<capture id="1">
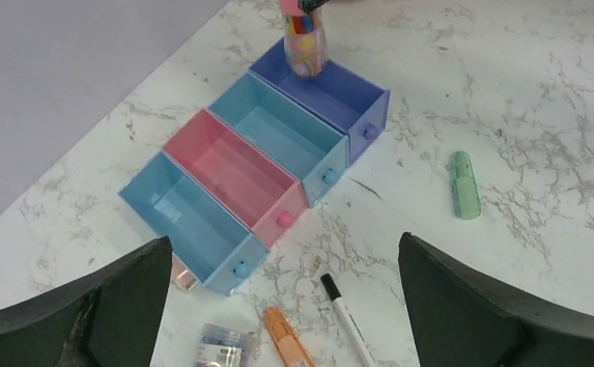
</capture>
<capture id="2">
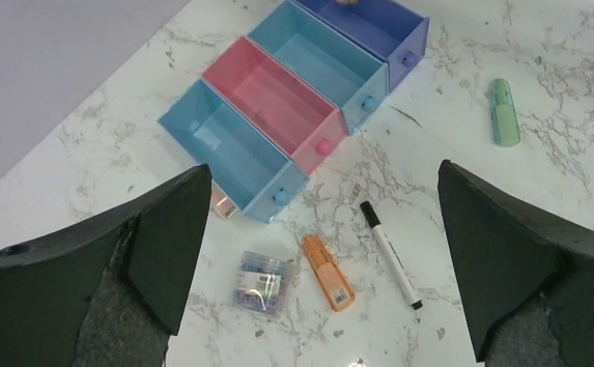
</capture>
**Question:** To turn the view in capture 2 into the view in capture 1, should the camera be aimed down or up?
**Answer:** up

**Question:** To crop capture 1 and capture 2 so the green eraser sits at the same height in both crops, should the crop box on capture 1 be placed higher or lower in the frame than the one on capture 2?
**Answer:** lower

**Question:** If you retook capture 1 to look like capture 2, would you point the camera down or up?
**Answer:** down

